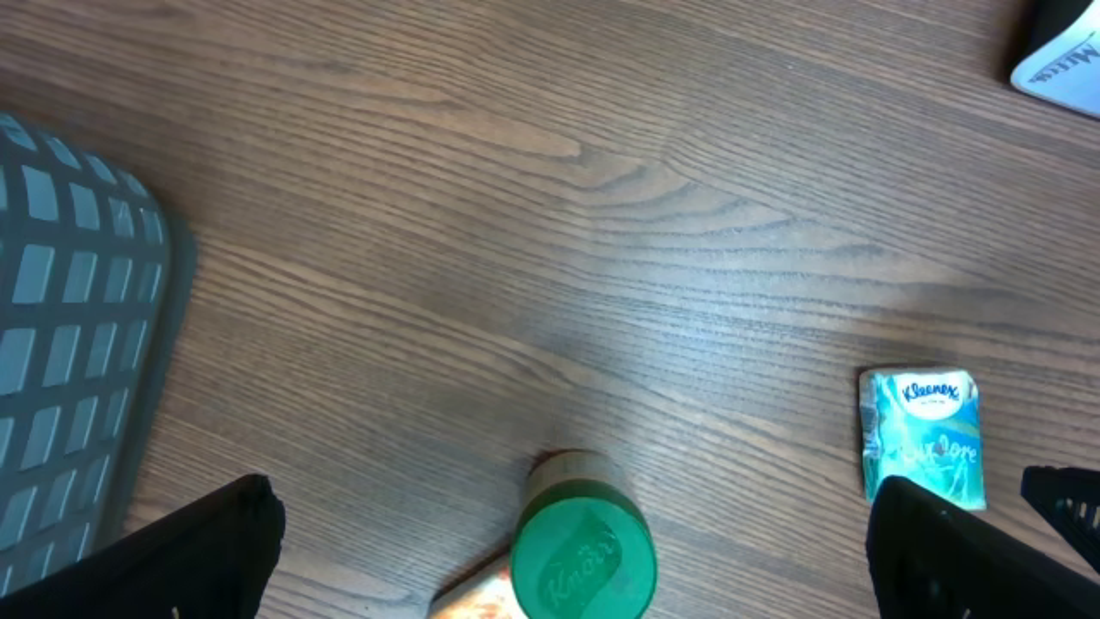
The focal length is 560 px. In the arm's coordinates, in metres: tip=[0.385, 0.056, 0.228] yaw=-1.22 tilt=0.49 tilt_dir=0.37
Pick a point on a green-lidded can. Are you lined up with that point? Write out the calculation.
Green-lidded can: pixel (581, 549)
Going straight down, the gripper lands at: (553, 380)
Offset right in the image ≈ 0.013 m
Offset up in the image ≈ -0.066 m
Image right, in the arm's axes = (cos(yaw), sin(yaw)) = (cos(-1.22), sin(-1.22)) = (0.344, -0.939)
Image up, in the arm's axes = (-sin(yaw), cos(yaw)) = (0.939, 0.344)
Move = offset right · image right + offset up · image up = 0.013 · (0.344, -0.939) + (-0.066) · (0.939, 0.344) = (-0.058, -0.035) m
Goal = tip + move = (0.385, 0.056) + (-0.058, -0.035) = (0.327, 0.021) m
Distance to move = √((-0.058)² + (-0.035)²) = 0.068 m
Lined up (within 0.02 m)? 0.068 ≥ 0.02, so no
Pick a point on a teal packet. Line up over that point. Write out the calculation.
Teal packet: pixel (918, 403)
Going straight down, the gripper lands at: (553, 380)
Offset right in the image ≈ 0.197 m
Offset up in the image ≈ -0.009 m
Image right, in the arm's axes = (cos(yaw), sin(yaw)) = (cos(-1.22), sin(-1.22)) = (0.344, -0.939)
Image up, in the arm's axes = (-sin(yaw), cos(yaw)) = (0.939, 0.344)
Move = offset right · image right + offset up · image up = 0.197 · (0.344, -0.939) + (-0.009) · (0.939, 0.344) = (0.059, -0.188) m
Goal = tip + move = (0.385, 0.056) + (0.059, -0.188) = (0.444, -0.132) m
Distance to move = √(0.059² + (-0.188)²) = 0.197 m
Lined up before moving (within 0.02 m)? 0.197 ≥ 0.02, so no
